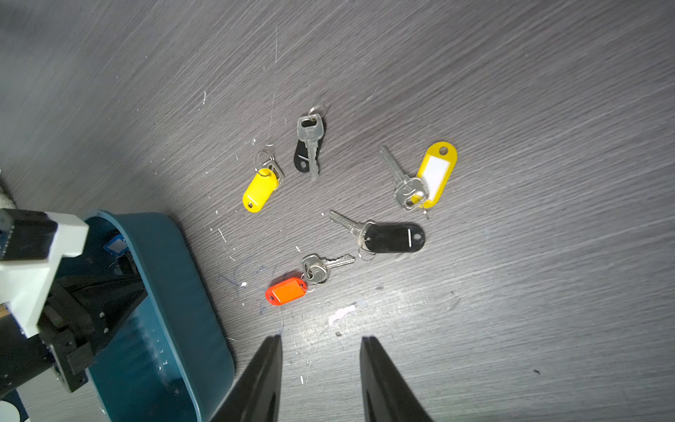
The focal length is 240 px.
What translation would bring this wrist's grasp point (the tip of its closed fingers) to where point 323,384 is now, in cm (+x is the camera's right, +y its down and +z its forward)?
(-0.6, 12.2, 15.9)

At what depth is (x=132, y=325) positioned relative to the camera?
312 millimetres

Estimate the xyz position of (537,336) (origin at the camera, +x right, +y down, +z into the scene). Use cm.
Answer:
(15.9, 8.8, 17.9)

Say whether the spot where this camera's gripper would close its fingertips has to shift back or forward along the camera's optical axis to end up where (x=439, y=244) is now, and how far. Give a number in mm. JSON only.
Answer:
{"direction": "forward", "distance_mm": 98}

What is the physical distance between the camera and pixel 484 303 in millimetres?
188

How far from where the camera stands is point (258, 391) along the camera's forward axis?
0.245 feet

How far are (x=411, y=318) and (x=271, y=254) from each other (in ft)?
0.487

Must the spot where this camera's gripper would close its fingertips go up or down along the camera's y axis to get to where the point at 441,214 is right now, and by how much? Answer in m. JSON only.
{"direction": "up", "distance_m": 0.049}

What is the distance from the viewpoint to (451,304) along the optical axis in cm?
19.7

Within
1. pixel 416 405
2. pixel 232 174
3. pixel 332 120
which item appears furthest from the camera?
pixel 232 174

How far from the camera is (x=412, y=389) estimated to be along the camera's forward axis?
0.220 m

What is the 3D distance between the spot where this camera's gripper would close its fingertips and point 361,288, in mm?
131

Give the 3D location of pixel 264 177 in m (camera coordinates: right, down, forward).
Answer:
(-0.063, -0.031, 0.232)

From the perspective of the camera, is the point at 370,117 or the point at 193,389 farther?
the point at 193,389

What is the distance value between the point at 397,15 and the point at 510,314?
231 millimetres

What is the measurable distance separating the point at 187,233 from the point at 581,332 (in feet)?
1.242

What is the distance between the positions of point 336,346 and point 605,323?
20.7 centimetres

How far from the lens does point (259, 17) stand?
0.714 ft

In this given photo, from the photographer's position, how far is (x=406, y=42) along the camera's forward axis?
0.590ft

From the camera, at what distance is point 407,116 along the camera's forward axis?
0.187 metres

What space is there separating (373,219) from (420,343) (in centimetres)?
11.2

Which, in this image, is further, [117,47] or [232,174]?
[117,47]

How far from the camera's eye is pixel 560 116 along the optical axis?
0.156m

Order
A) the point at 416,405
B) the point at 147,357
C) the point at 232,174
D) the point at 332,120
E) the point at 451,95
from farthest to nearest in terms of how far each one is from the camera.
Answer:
the point at 147,357, the point at 232,174, the point at 332,120, the point at 451,95, the point at 416,405

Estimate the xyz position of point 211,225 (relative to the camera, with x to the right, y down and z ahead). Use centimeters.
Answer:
(-13.6, 1.4, 27.6)

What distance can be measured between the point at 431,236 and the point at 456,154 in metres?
0.062
